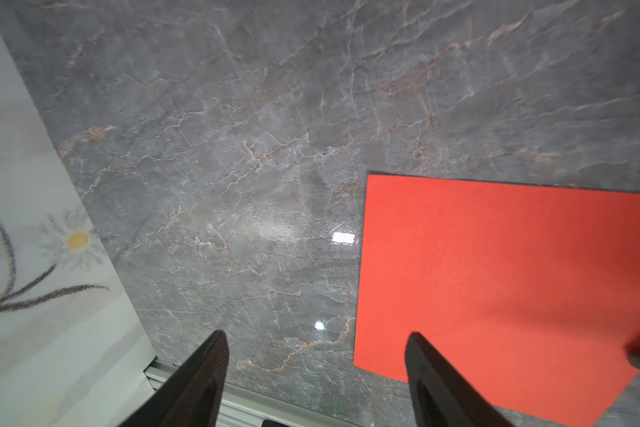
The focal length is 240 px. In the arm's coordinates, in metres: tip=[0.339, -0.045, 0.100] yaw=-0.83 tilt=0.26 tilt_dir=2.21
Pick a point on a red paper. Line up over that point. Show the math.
Red paper: at (504, 269)
Where the gripper would land: (344, 226)
Error right in the picture ≈ 0.107 m
Error up in the picture ≈ -0.015 m
Picture right, in the arm's axes = (cos(yaw), sin(yaw)) = (cos(-0.83), sin(-0.83)) = (0.675, -0.738)
Picture up, in the arm's axes = (-sin(yaw), cos(yaw)) = (0.738, 0.675)
Move = error right × picture right + error up × picture up = 0.107 × (0.675, -0.738) + (-0.015) × (0.738, 0.675) = (0.061, -0.089) m
Goal = tip + move = (0.339, -0.045) + (0.061, -0.089) = (0.400, -0.134) m
Length of the move = √(0.061² + (-0.089)²) = 0.108 m
Lined up to begin with (within 0.02 m)? 0.108 ≥ 0.02, so no
